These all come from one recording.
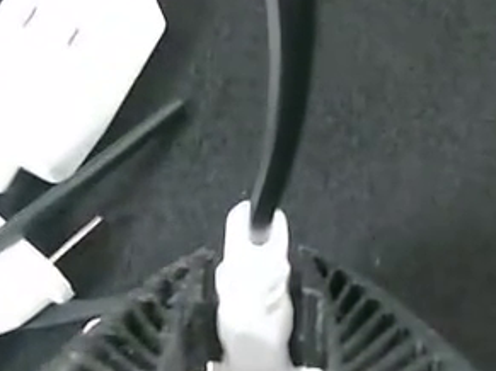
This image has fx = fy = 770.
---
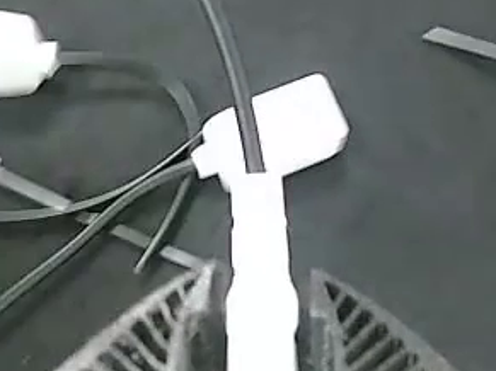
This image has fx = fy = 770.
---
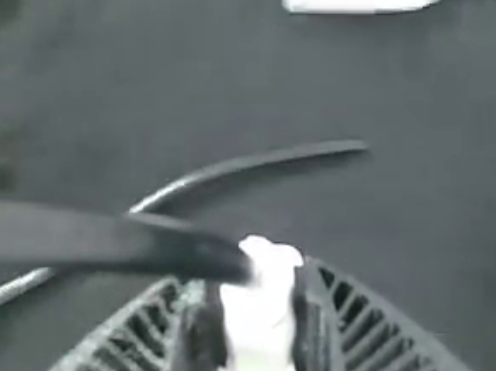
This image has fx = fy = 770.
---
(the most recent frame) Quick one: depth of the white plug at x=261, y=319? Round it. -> 12 cm
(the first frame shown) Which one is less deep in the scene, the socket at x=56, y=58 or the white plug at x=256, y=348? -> The white plug
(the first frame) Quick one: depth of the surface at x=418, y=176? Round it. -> 17 cm
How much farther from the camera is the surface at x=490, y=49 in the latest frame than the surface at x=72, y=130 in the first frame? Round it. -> 8 cm
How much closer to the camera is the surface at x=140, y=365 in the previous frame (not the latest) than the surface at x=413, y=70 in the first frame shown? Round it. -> 7 cm
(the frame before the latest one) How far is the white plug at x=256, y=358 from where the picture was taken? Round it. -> 12 cm
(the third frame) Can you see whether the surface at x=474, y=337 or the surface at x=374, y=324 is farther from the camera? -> The surface at x=474, y=337
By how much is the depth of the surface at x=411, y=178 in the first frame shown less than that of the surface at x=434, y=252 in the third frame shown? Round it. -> 7 cm
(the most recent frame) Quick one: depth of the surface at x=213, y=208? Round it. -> 24 cm
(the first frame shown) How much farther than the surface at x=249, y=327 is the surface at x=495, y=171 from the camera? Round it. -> 5 cm
